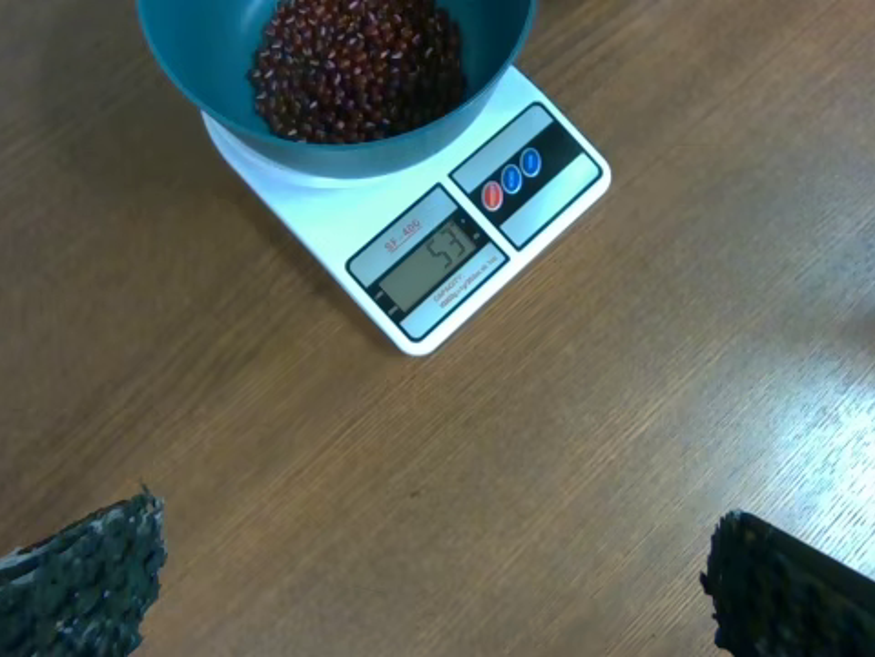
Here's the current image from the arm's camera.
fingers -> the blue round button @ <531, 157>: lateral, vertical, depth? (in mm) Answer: Right: 47 millimetres, up: 14 millimetres, forward: 261 millimetres
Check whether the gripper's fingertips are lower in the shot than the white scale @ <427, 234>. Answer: Yes
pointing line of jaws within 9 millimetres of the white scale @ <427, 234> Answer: No
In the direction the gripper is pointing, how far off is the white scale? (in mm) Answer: 232 millimetres
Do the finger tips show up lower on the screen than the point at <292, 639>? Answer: No
